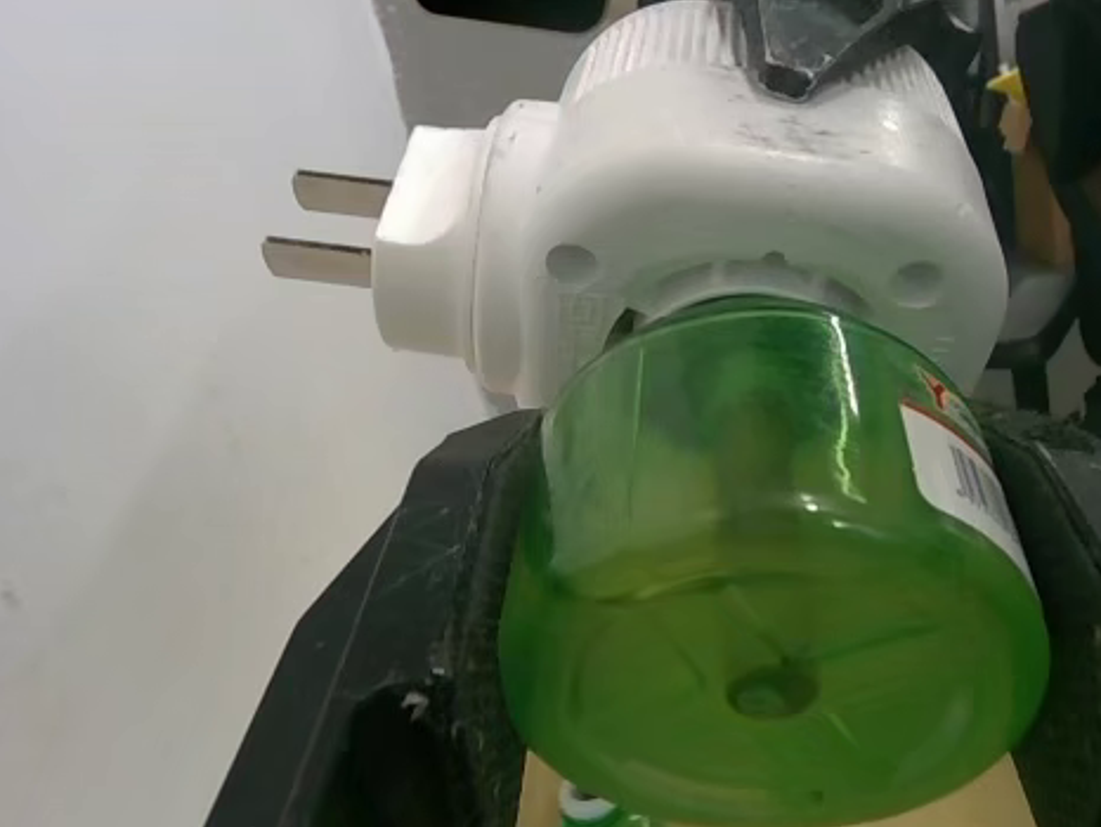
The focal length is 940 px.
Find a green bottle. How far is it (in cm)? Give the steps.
Location: (773, 627)
Edges: (516, 564), (1024, 564)
Apparent size = 1024 - 516 = 508 px
Actual size ≈ 3.9 cm
Depth = focal length * actual size / apparent size = 940 * 3.9 / 508 = 7.2 cm
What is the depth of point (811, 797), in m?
0.083
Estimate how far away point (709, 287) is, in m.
0.096
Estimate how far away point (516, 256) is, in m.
0.116
